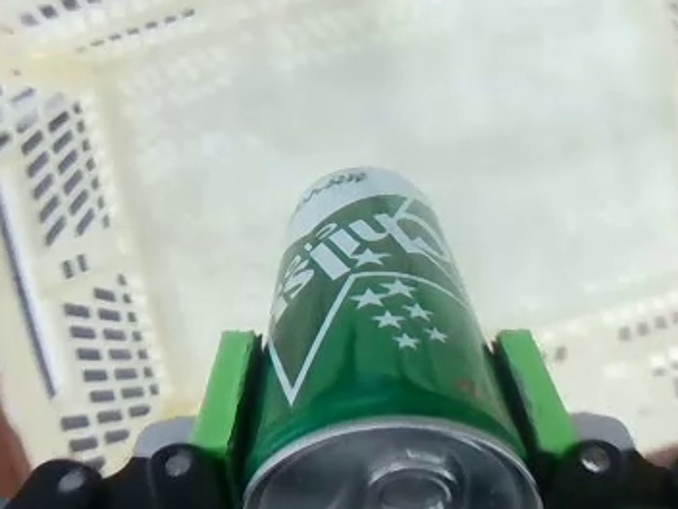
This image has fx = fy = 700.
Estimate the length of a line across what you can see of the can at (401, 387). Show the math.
True span ≈ 4.3 cm
Opposite edges: (259, 383), (500, 391)
Apparent span = sqrt((500 - 259)^2 + (391 - 383)^2) = 241 px
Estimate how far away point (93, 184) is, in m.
0.402
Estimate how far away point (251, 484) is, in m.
0.099
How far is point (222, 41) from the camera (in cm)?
42.7
